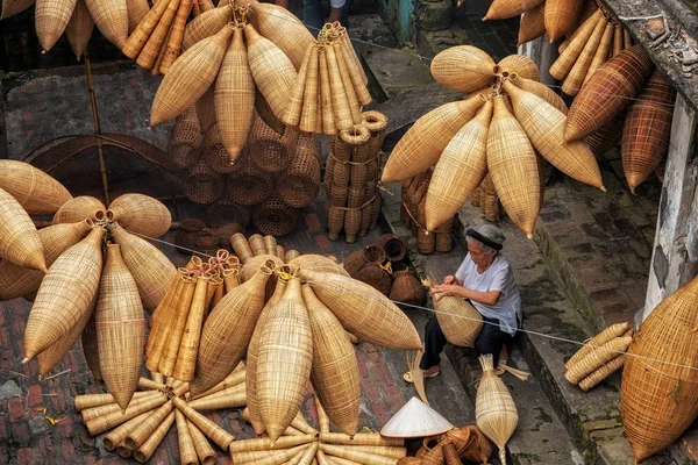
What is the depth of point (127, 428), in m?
7.703
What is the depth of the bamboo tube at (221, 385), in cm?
814.1
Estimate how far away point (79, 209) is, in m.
5.199
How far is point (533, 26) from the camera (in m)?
7.131
